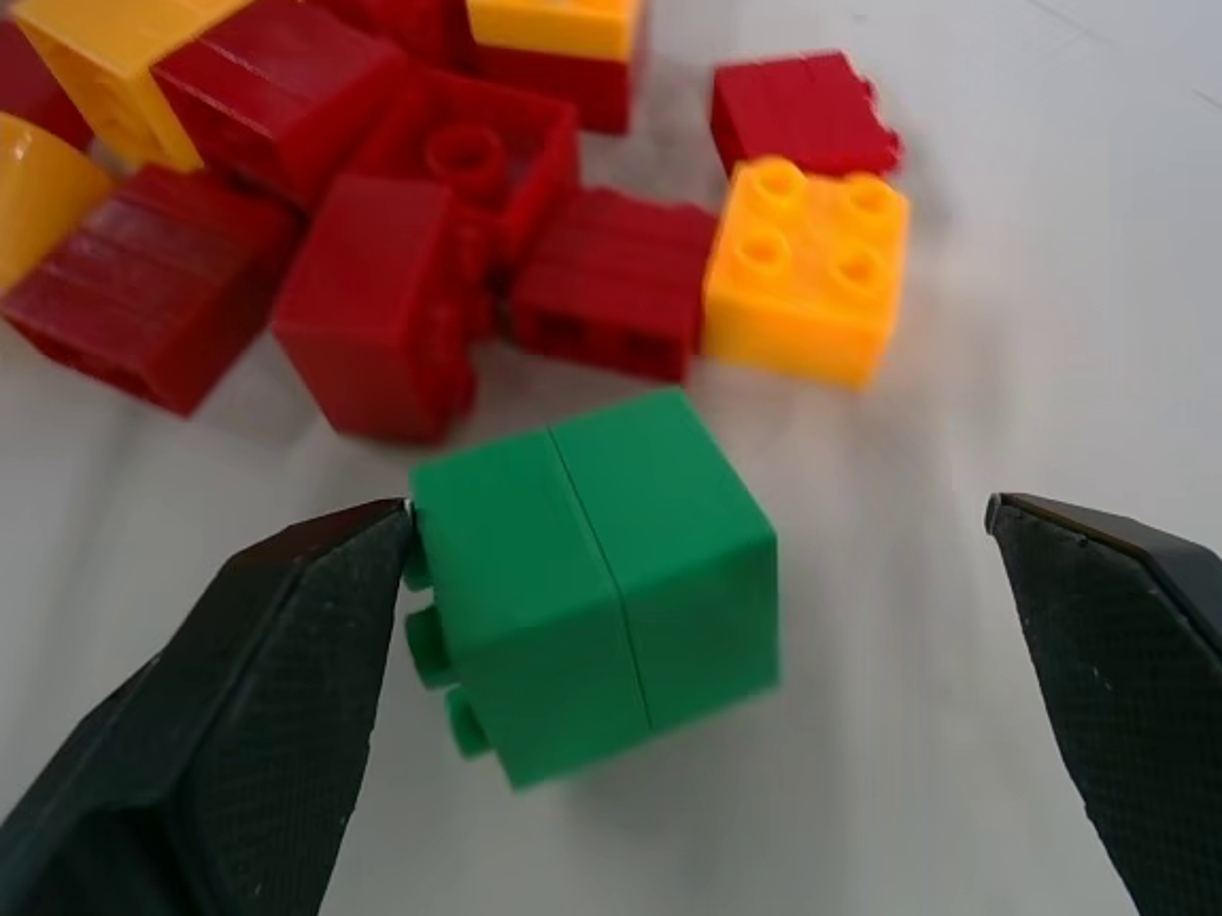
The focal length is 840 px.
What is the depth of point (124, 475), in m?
0.140
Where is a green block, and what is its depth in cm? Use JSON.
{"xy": [589, 577], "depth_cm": 9.4}
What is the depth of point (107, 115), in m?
0.150
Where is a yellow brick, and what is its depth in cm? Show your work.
Location: (808, 266)
Opposite edges: (786, 375), (826, 175)
Span in the image = √((826 − 786)² + (375 − 175)²) = 204 px
Physical span ≈ 3.7 cm
Distance = focal length × physical span / span in the image = 840 × 3.7 / 204 = 15.2 cm
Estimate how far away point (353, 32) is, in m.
0.148
